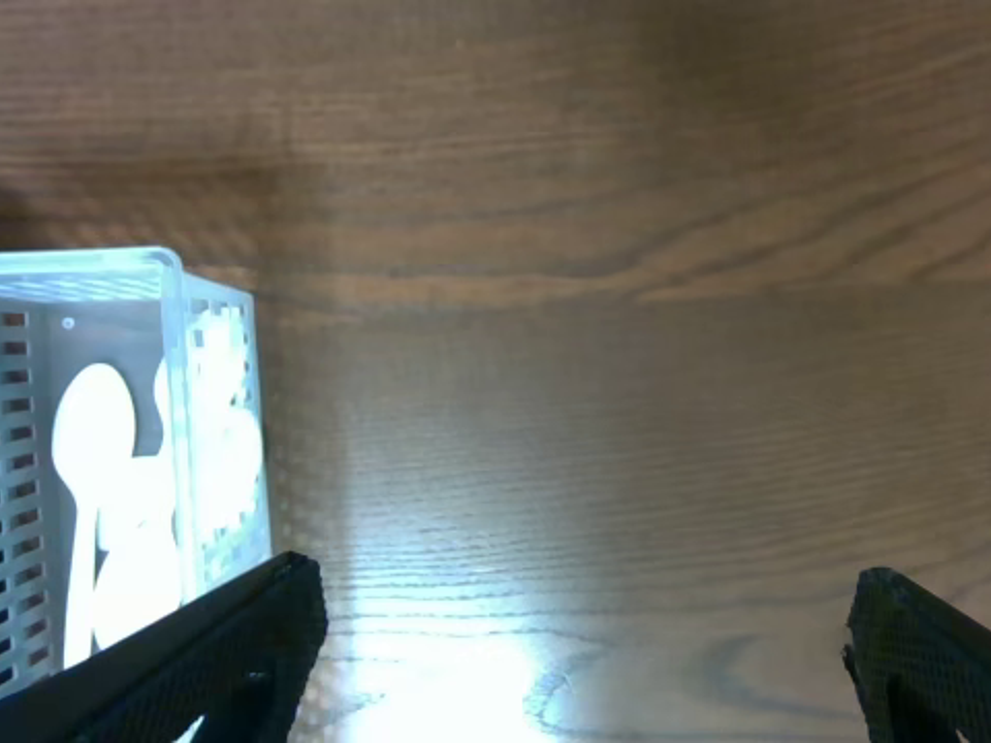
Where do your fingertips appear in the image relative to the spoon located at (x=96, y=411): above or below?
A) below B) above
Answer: A) below
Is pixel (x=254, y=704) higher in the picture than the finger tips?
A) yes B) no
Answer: B) no
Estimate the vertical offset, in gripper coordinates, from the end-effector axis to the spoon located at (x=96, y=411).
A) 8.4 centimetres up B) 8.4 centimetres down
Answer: B) 8.4 centimetres down
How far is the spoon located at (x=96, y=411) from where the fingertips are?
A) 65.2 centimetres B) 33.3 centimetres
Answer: B) 33.3 centimetres
